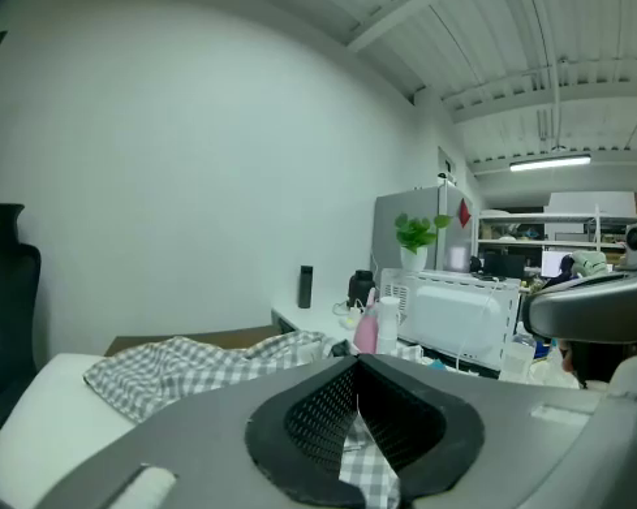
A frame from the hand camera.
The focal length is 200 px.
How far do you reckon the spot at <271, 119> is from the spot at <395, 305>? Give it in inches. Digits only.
42.0
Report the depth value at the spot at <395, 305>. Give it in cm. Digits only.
46.5
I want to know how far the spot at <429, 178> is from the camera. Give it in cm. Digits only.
148.1
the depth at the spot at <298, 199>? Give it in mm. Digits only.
1055
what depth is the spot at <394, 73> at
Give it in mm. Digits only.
1413
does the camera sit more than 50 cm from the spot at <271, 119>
Yes
